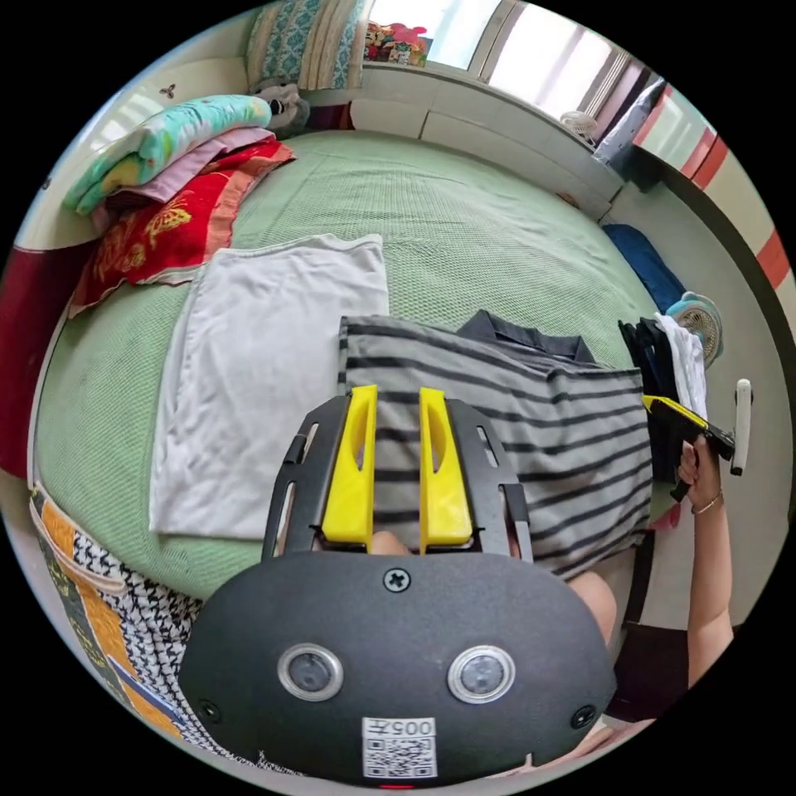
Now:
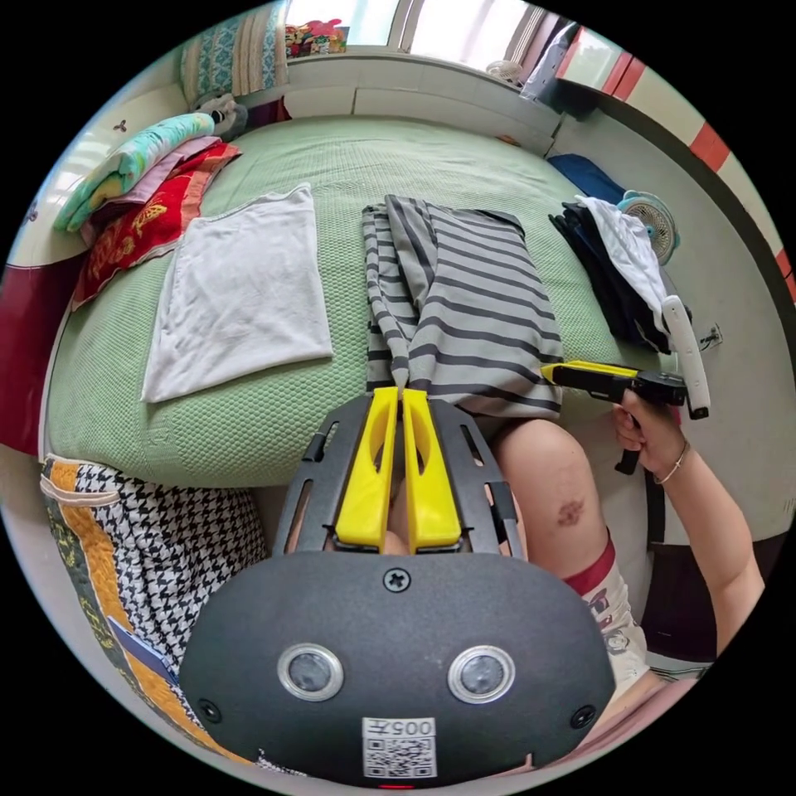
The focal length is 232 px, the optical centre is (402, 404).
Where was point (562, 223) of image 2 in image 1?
[631, 334]
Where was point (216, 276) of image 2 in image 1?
[245, 370]
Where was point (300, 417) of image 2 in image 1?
hidden
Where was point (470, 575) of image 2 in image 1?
on the gripper
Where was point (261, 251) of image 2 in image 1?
[311, 348]
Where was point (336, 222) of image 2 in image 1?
[415, 318]
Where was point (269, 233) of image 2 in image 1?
[323, 314]
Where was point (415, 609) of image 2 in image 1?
on the gripper
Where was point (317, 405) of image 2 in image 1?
hidden
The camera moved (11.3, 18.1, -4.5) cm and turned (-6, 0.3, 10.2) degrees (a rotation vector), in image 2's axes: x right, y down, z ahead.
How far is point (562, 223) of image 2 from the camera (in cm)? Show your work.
Same point in image 1: (631, 334)
Lens distortion: too large to triangulate
Depth ≈ 43.7 cm
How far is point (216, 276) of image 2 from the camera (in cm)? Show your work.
Same point in image 1: (245, 370)
Lens distortion: too large to triangulate
Depth ≈ 27.7 cm
